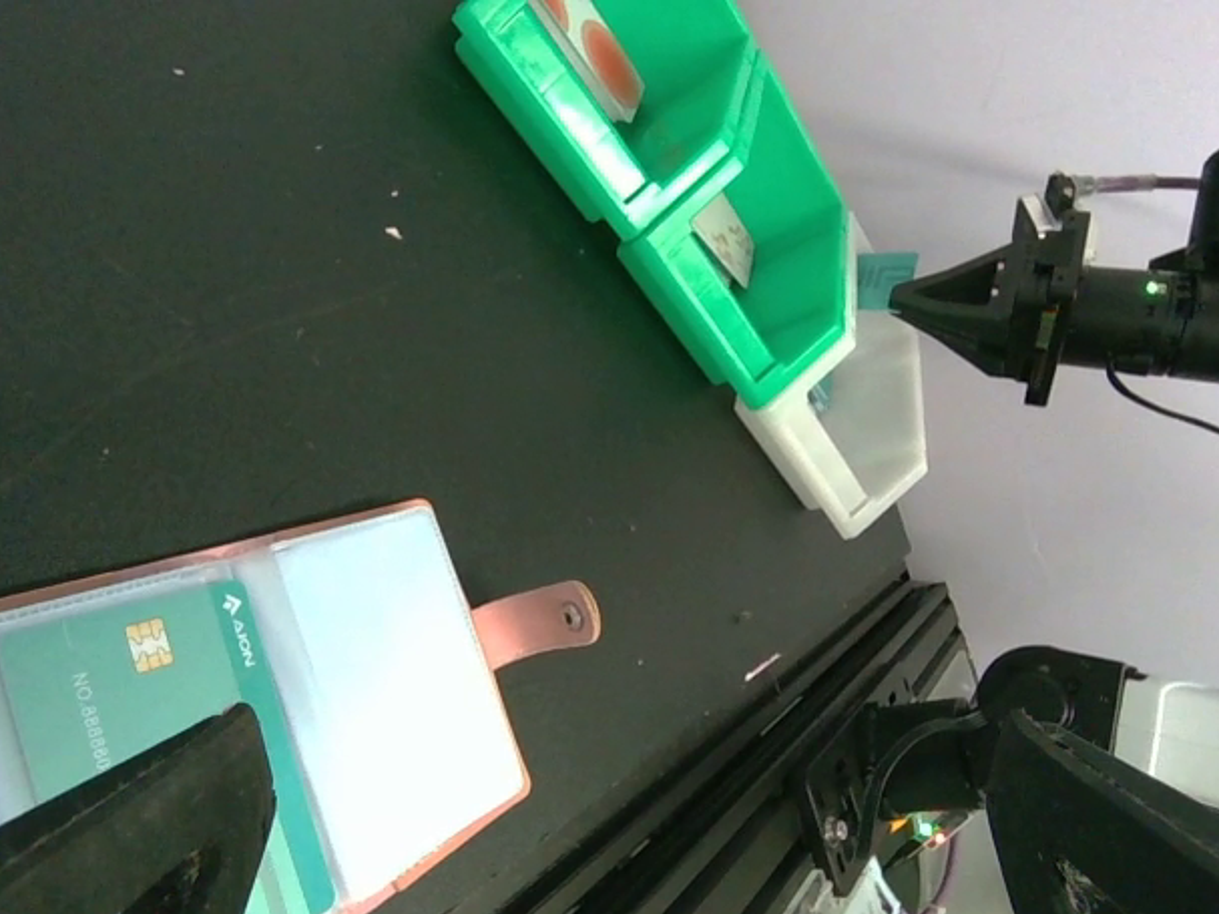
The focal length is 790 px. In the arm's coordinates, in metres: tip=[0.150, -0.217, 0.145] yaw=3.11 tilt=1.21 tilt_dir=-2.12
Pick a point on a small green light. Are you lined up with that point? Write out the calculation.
Small green light: pixel (1153, 288)
Going straight down, the gripper lands at: (125, 821)
Gap right in the image ≈ 0.336 m
Gap up in the image ≈ 0.278 m
Image right, in the arm's axes = (cos(yaw), sin(yaw)) = (cos(3.11), sin(3.11)) = (-1.000, 0.032)
Image up, in the arm's axes = (-sin(yaw), cos(yaw)) = (-0.032, -1.000)
Move = gap right · image right + gap up · image up = 0.336 · (-1.000, 0.032) + 0.278 · (-0.032, -1.000) = (-0.345, -0.267) m
Target = tip + move = (0.150, -0.217) + (-0.345, -0.267) = (-0.195, -0.484) m
Distance to move = √((-0.345)² + (-0.267)²) = 0.436 m
Lined up (within 0.02 m)? 0.436 ≥ 0.02, so no
